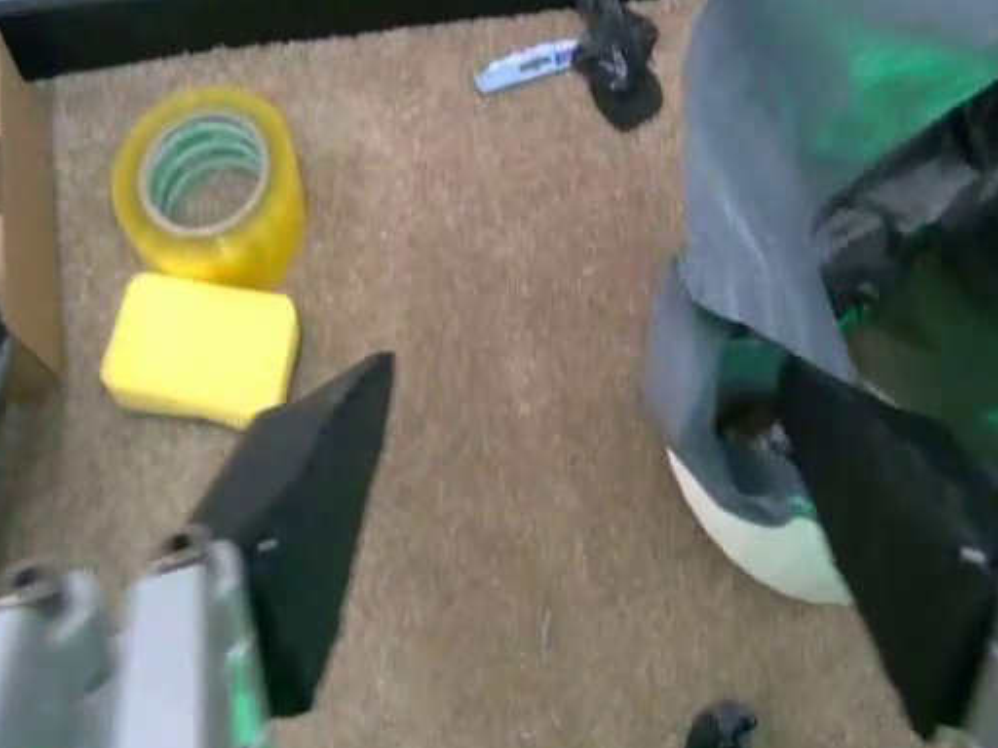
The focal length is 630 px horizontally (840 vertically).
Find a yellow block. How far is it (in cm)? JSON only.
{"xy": [195, 349], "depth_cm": 41.0}
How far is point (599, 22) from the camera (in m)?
0.566
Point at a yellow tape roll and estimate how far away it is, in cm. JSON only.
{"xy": [199, 133], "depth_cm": 45.9}
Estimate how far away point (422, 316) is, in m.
0.463
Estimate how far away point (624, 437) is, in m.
0.444
